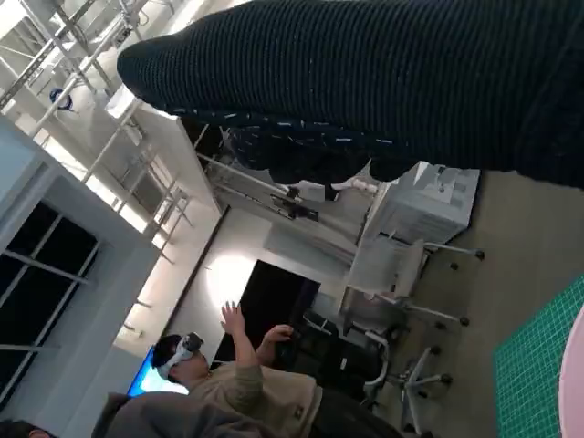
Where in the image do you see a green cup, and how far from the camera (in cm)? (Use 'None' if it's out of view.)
None
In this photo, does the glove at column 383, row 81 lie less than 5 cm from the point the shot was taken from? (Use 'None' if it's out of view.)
No
